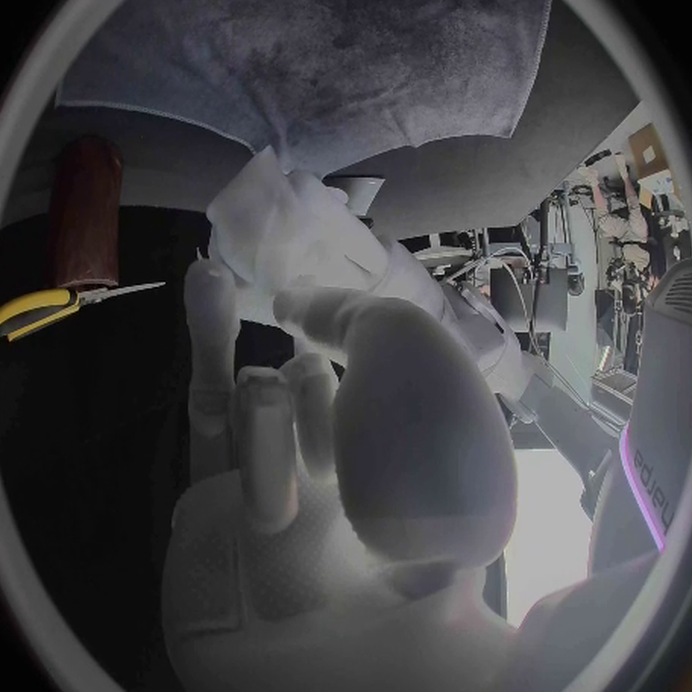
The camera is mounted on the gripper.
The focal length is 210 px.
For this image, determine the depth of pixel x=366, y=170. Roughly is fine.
About 27 cm
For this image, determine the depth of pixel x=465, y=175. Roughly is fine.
About 27 cm
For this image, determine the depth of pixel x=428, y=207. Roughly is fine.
About 41 cm
